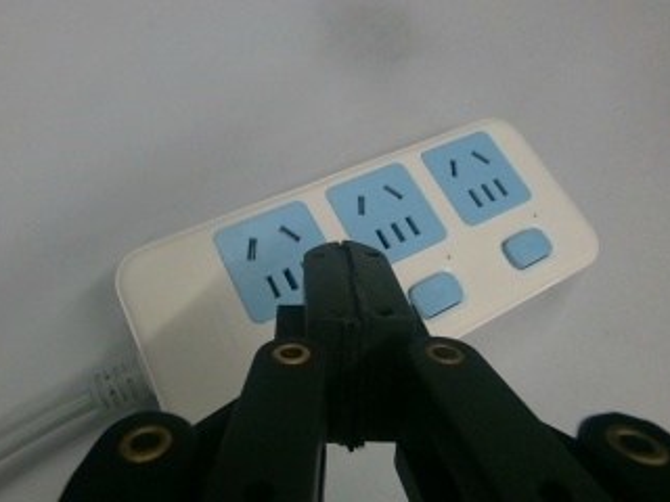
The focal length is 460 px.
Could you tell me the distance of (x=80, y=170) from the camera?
179mm

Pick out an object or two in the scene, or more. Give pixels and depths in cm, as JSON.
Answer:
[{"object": "power strip", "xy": [484, 189], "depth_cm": 17.9}]

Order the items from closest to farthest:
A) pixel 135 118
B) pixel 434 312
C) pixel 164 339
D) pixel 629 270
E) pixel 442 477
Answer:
pixel 442 477
pixel 164 339
pixel 434 312
pixel 135 118
pixel 629 270

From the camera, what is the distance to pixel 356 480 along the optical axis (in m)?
0.157

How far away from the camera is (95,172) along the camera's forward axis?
180 millimetres

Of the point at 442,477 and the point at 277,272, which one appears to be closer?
the point at 442,477

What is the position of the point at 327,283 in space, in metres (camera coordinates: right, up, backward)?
(-0.002, -0.006, -0.087)

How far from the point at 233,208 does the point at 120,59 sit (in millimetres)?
93

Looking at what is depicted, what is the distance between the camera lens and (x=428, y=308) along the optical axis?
0.504 feet

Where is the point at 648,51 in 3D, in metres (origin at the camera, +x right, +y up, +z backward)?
(0.184, 0.118, -0.282)

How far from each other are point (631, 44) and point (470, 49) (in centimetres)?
10.6

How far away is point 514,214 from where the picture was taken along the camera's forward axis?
17.7 cm

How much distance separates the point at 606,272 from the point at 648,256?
0.026m

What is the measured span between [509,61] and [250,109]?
14.8cm

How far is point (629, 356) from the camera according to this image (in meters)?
0.199

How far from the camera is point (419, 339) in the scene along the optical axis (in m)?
0.077

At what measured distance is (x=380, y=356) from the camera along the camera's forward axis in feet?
0.259

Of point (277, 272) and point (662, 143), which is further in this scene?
point (662, 143)
